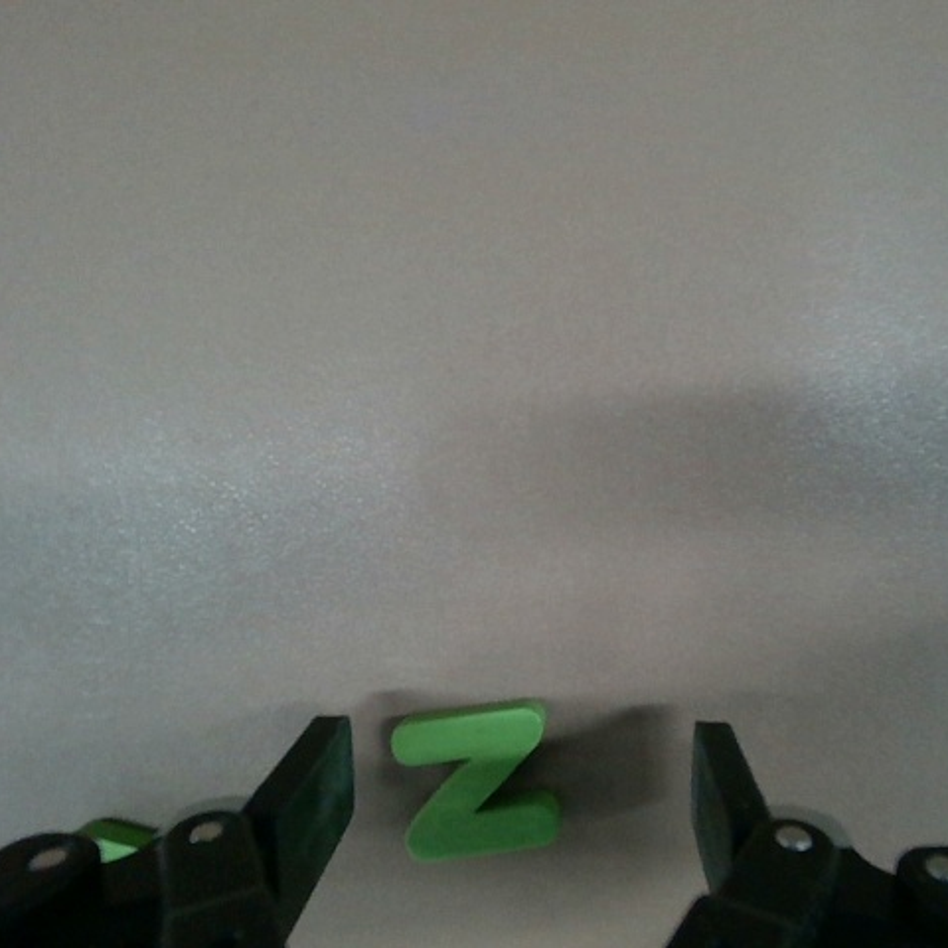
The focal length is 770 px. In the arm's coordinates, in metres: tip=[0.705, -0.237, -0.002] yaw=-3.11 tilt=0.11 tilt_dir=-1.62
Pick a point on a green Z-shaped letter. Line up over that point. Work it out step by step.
Green Z-shaped letter: pixel (459, 824)
Where the gripper would land: (521, 772)
Gap right in the image ≈ -0.012 m
Gap up in the image ≈ -0.009 m
Image right, in the arm's axes = (cos(yaw), sin(yaw)) = (cos(-3.11), sin(-3.11)) = (-1.000, -0.032)
Image up, in the arm's axes = (-sin(yaw), cos(yaw)) = (0.032, -1.000)
Move = gap right · image right + gap up · image up = -0.012 · (-1.000, -0.032) + (-0.009) · (0.032, -1.000) = (0.012, 0.009) m
Goal = tip + move = (0.705, -0.237) + (0.012, 0.009) = (0.717, -0.228) m
Length of the move = √(0.012² + 0.009²) = 0.015 m
Lined up to begin with (within 0.02 m)? 0.015 < 0.02, so yes
